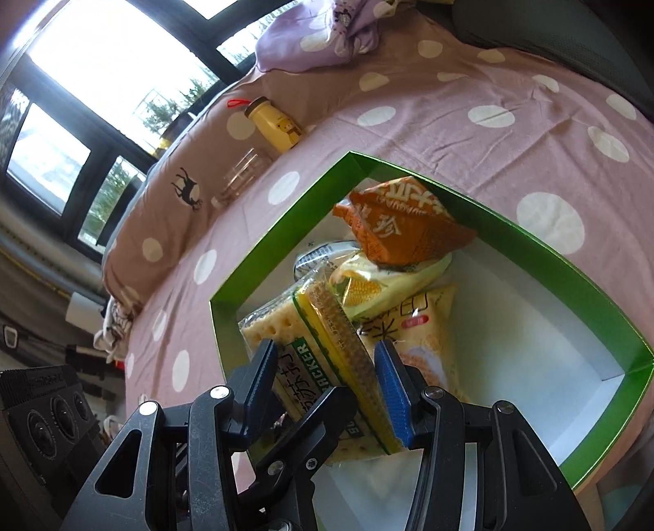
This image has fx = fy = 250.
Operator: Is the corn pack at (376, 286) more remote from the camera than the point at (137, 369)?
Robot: no
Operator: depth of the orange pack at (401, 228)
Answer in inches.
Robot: 5.4 inches
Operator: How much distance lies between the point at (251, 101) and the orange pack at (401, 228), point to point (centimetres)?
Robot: 50.5 centimetres
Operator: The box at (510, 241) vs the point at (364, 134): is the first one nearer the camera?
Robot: yes
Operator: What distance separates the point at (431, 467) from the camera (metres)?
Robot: 0.047 metres
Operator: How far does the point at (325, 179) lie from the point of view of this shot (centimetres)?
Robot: 21.6 centimetres
